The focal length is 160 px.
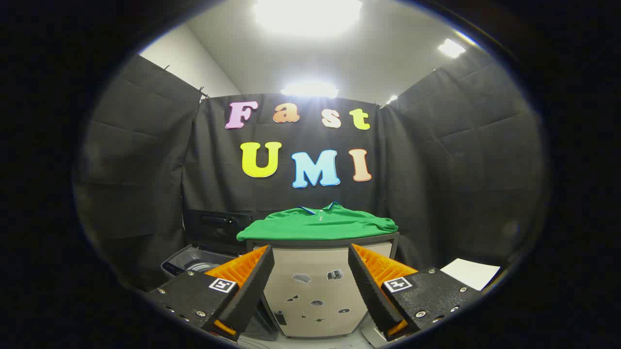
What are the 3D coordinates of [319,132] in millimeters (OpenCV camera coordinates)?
(34, -450, 1238)

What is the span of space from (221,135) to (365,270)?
4.505 feet

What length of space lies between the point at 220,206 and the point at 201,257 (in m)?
0.568

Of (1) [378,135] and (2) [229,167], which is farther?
(1) [378,135]

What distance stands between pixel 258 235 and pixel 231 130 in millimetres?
1169

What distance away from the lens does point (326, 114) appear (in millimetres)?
1292

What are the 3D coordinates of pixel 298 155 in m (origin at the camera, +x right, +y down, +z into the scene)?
(-0.131, -0.219, 1.196)

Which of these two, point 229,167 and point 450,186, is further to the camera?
point 229,167

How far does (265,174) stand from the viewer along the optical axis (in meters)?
1.143

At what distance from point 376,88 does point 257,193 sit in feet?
9.746

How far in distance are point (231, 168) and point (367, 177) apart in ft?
3.412

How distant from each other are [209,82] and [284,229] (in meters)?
2.336

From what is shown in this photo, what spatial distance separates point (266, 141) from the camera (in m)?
1.194

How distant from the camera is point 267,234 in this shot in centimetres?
35.2

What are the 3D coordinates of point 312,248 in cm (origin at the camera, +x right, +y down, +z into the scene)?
(-0.7, 18.8, 35.3)

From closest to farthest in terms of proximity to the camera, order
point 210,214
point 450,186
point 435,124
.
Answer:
point 210,214 → point 450,186 → point 435,124

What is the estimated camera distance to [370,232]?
345 mm

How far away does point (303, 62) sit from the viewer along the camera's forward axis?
183.2 cm

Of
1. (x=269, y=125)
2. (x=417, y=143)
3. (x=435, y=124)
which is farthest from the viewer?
(x=269, y=125)

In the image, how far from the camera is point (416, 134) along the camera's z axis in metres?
0.930

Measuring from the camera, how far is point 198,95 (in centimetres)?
104.3

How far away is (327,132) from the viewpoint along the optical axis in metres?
1.244

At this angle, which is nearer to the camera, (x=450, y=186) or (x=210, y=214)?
(x=210, y=214)
